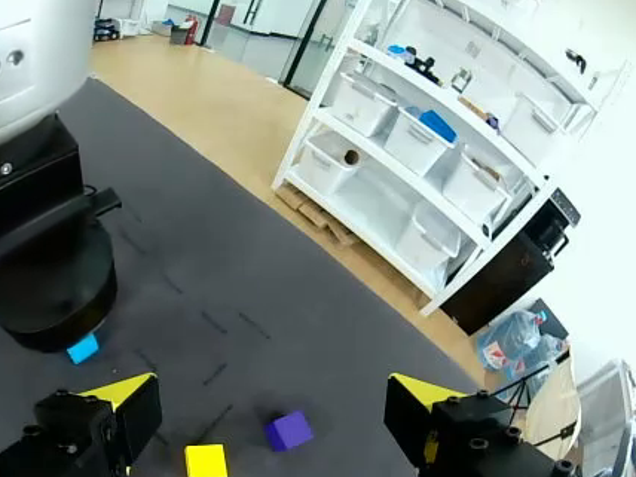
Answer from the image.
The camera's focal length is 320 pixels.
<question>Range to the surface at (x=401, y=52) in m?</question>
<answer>1.33 m</answer>
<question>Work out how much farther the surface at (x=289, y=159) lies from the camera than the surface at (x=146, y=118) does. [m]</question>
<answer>1.14 m</answer>
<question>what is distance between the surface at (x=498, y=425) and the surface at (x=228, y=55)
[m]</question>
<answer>3.99 m</answer>
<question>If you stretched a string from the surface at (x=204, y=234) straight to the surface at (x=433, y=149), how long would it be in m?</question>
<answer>1.15 m</answer>
